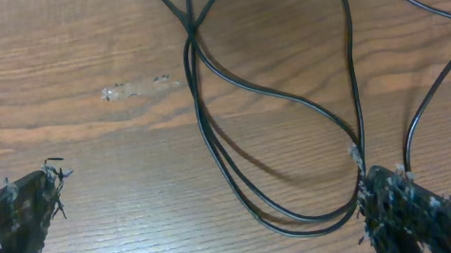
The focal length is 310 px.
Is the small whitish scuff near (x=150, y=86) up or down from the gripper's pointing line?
down

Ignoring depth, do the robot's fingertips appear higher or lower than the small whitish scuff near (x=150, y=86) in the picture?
lower

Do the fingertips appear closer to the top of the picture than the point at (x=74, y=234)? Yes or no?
yes

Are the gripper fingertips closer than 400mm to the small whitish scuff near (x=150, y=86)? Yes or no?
yes

